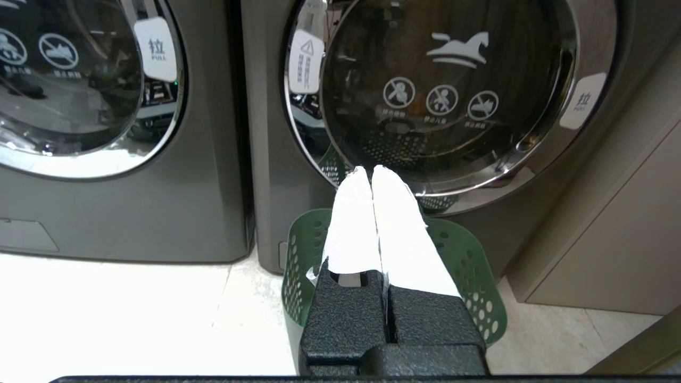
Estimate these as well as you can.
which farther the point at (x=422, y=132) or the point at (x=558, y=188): The point at (x=558, y=188)
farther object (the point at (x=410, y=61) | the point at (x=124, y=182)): The point at (x=124, y=182)
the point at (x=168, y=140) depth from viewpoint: 65.9 cm
